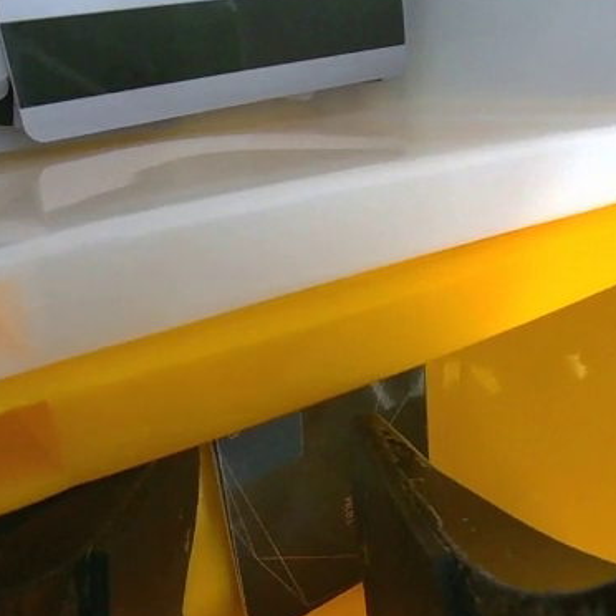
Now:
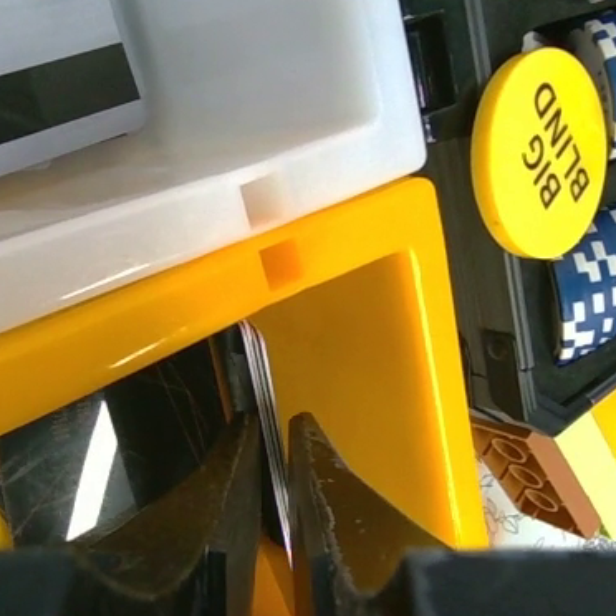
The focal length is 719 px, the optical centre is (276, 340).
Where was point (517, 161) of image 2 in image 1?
out of view
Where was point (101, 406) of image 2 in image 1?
hidden
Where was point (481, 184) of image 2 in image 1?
out of view
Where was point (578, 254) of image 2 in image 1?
out of view
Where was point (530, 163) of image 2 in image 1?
out of view
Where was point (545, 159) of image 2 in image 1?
out of view
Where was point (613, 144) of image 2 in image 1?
out of view
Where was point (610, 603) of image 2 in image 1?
on the gripper
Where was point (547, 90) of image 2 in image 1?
out of view
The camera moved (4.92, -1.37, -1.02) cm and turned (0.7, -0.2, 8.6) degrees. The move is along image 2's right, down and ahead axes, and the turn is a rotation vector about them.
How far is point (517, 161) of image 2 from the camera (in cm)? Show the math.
Same point in image 1: out of view, so can't triangulate
Depth by eye ≈ 16.5 cm
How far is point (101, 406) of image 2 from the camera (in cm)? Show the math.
Same point in image 1: hidden, so can't triangulate
Depth by eye ≈ 17.1 cm
